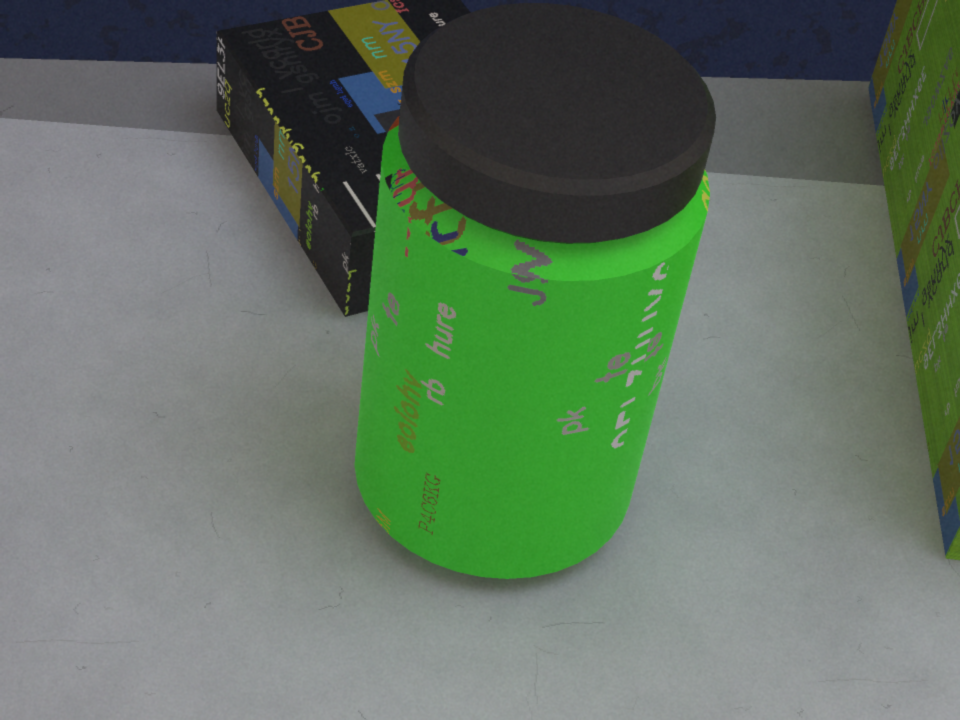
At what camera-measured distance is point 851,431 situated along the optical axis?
0.425m

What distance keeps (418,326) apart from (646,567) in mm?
92

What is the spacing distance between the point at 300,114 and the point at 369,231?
0.048 meters

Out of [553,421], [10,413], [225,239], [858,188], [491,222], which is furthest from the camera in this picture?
[858,188]

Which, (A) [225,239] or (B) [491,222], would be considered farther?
(A) [225,239]

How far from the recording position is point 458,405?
338mm

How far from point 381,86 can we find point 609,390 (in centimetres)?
15.4

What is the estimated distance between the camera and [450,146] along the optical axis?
304 mm

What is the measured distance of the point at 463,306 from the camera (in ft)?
1.051

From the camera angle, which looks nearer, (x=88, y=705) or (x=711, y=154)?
(x=88, y=705)

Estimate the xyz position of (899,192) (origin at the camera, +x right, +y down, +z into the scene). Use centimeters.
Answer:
(11.8, -4.7, 48.0)

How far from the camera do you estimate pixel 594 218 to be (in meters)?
0.305

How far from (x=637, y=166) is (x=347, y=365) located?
13.7 centimetres

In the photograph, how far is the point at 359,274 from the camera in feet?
1.393

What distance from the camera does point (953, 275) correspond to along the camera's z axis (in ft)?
1.377

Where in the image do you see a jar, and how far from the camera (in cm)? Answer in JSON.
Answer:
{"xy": [527, 283], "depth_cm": 31.2}

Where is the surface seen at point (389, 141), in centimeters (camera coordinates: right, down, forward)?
(-1.8, -4.3, 33.2)

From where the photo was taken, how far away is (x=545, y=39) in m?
0.330
